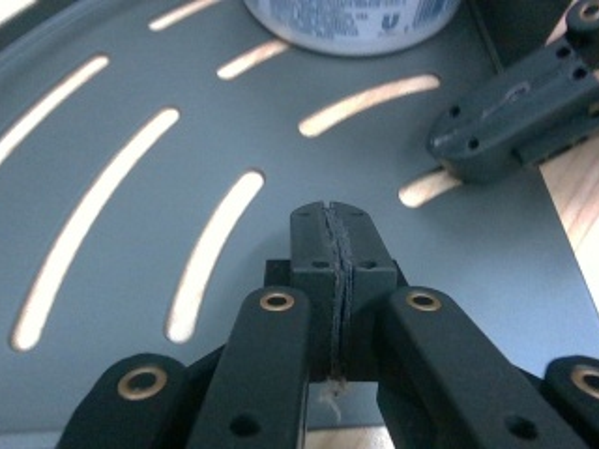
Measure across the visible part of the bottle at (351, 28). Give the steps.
Physical size ≈ 6.7 cm
Edge pixels: (266, 28), (442, 28)
Size in the image = 442 - 266 = 176 px
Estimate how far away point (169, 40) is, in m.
0.157
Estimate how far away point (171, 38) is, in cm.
15.7
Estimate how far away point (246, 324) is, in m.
0.064
